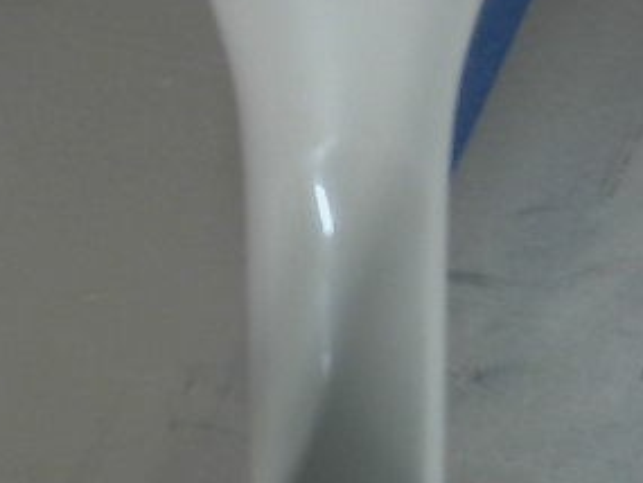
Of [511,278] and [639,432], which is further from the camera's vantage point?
[639,432]

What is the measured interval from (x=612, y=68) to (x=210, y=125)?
88 mm

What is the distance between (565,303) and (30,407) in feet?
0.422

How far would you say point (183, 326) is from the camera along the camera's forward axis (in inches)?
9.02

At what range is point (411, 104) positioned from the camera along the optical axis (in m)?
0.120

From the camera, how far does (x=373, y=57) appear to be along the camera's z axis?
11.8 centimetres

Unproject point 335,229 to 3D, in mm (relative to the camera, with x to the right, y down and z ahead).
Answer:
(1, -1, 118)

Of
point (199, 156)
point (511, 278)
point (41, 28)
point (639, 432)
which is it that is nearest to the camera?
point (41, 28)

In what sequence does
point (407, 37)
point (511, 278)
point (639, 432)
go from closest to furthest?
1. point (407, 37)
2. point (511, 278)
3. point (639, 432)

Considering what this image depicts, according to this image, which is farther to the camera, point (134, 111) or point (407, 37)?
point (134, 111)

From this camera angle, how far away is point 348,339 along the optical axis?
11.9 cm

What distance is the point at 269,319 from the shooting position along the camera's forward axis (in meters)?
0.122

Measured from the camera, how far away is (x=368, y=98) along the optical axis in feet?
0.389

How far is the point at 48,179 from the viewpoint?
0.205m

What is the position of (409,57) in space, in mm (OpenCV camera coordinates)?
(10, -20, 119)

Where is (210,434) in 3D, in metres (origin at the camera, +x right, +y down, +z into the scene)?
(-0.026, 0.046, 0.244)

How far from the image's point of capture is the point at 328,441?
0.394ft

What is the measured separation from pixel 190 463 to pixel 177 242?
5.9 centimetres

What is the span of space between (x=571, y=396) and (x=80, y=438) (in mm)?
125

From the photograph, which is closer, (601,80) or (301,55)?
(301,55)

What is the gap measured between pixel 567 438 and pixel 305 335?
17.7cm

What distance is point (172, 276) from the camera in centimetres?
22.3
